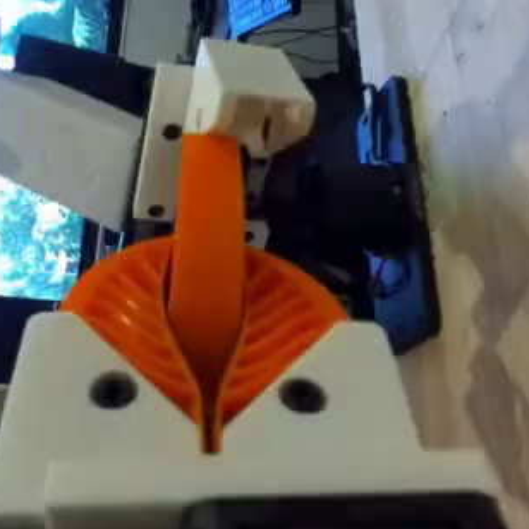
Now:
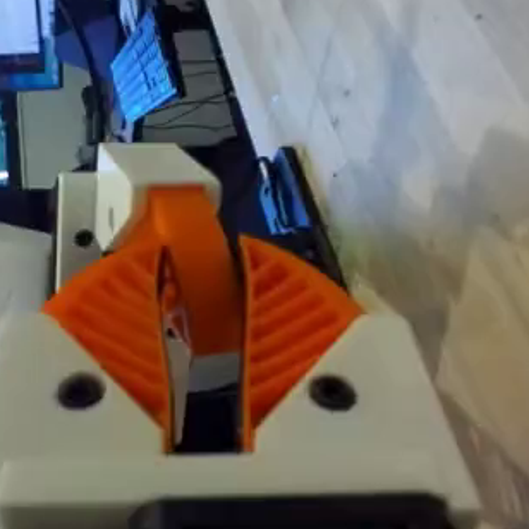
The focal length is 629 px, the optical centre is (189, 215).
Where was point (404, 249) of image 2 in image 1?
[503, 202]
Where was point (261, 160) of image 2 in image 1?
[367, 87]
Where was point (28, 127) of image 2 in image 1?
[131, 29]
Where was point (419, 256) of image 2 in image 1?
[519, 212]
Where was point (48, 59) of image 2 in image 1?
out of view
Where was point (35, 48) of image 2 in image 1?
out of view
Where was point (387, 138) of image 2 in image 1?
[515, 81]
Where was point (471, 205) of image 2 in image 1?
out of view
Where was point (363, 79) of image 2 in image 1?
[503, 14]
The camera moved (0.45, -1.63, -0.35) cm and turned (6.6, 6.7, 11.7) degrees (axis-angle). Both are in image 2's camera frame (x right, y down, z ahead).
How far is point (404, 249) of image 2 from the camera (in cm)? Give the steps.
Same point in image 1: (503, 202)
Lens distortion: small
Without the rotation = (503, 202) rotated by (-6.6, -6.7, -11.7) degrees = (415, 220)
Disparity in y = 220 − 249 = -29 px
Pixels from centre = 220 − 215 = 5 px
Depth = (focal length × move down − pixels from centre × move ahead) ÷ disparity = (629 × (-1.63) − 5 × (-0.35)) ÷ (-29) = (-1025.27 − (-1.75)) ÷ (-29) = -1023.52 ÷ (-29) = 35.3 cm
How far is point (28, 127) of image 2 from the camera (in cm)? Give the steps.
Same point in image 1: (131, 29)
Lens distortion: small
Without the rotation = (131, 29) rotated by (-6.6, -6.7, -11.7) degrees = (29, 125)
Disparity in y = 125 − 127 = -2 px, too small to triangulate
Depth ≈ 192.1 cm
